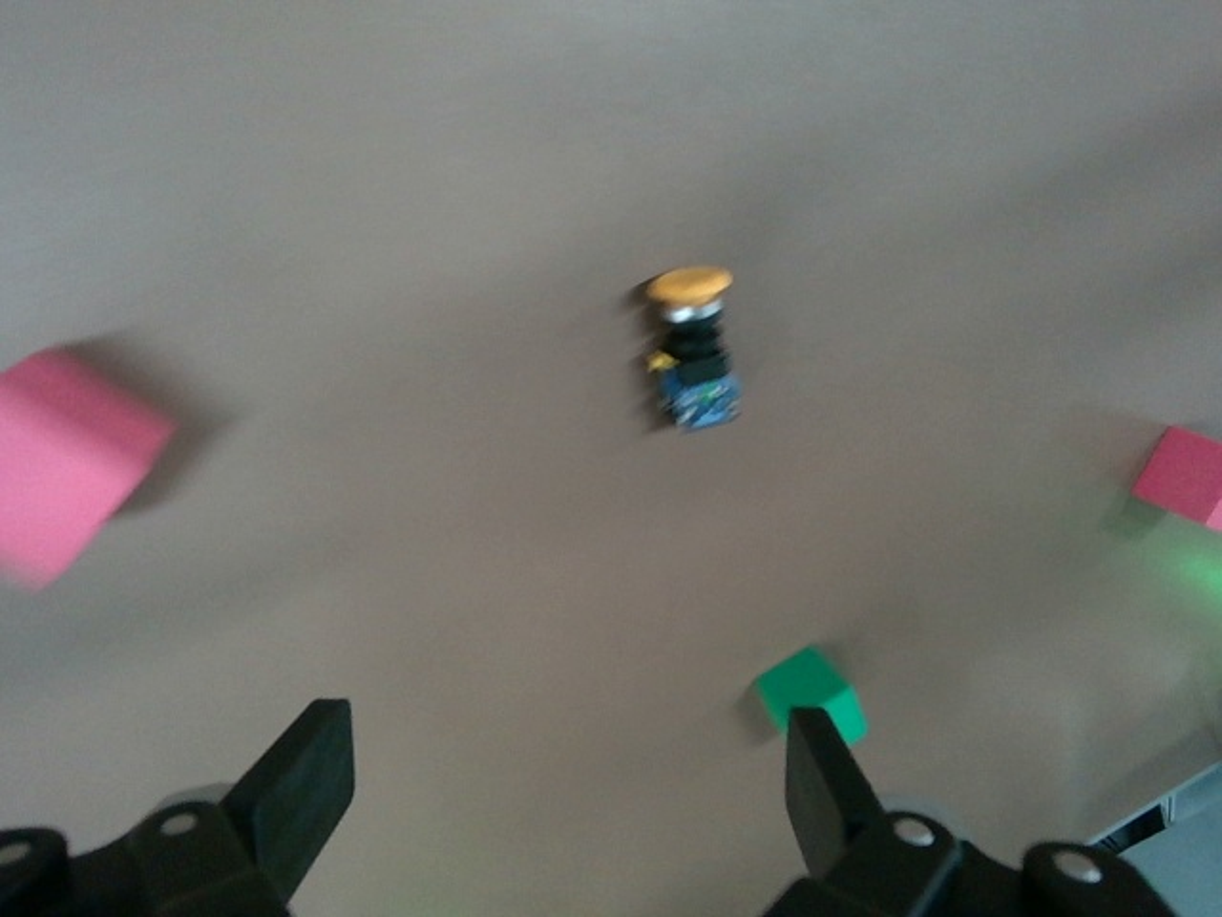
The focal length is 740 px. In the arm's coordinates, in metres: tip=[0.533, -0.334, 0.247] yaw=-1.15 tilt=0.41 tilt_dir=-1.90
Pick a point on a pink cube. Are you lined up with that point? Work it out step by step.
Pink cube: at (79, 440)
Where the gripper would land: (450, 428)
Offset right in the picture ~ -0.144 m
Offset up in the picture ~ 0.031 m
Picture right, in the arm's axes = (cos(yaw), sin(yaw)) = (cos(-1.15), sin(-1.15)) = (0.408, -0.913)
Picture up, in the arm's axes = (-sin(yaw), cos(yaw)) = (0.913, 0.408)
Move = offset right * picture right + offset up * picture up = -0.144 * (0.408, -0.913) + 0.031 * (0.913, 0.408) = (-0.030, 0.144) m
New position = tip + move = (0.533, -0.334) + (-0.030, 0.144) = (0.503, -0.190) m
Length of the move = sqrt((-0.030)**2 + 0.144**2) = 0.147 m
Lined up (within 0.02 m)? 0.147 >= 0.02, so no
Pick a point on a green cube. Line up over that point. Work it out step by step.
Green cube: at (804, 679)
Where the gripper would land: (450, 428)
Offset right in the picture ~ 0.219 m
Offset up in the picture ~ -0.204 m
Picture right, in the arm's axes = (cos(yaw), sin(yaw)) = (cos(-1.15), sin(-1.15)) = (0.408, -0.913)
Picture up, in the arm's axes = (-sin(yaw), cos(yaw)) = (0.913, 0.408)
Move = offset right * picture right + offset up * picture up = 0.219 * (0.408, -0.913) + (-0.204) * (0.913, 0.408) = (-0.097, -0.283) m
New position = tip + move = (0.533, -0.334) + (-0.097, -0.283) = (0.436, -0.617) m
Length of the move = sqrt((-0.097)**2 + (-0.283)**2) = 0.299 m
Lined up before the move (within 0.02 m)? 0.299 >= 0.02, so no
